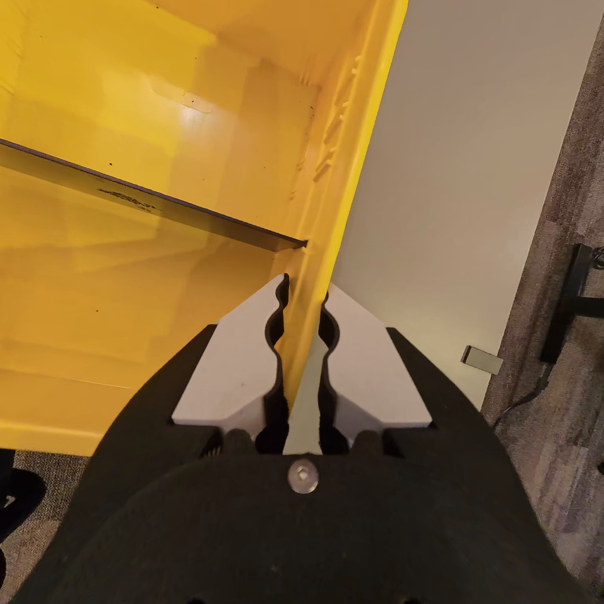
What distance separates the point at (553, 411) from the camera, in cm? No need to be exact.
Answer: 127 cm
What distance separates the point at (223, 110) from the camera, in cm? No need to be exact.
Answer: 18 cm
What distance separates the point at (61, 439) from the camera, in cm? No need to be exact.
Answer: 14 cm
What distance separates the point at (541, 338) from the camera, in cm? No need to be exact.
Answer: 119 cm
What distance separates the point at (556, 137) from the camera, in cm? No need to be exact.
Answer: 25 cm
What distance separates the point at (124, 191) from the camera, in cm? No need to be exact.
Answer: 14 cm
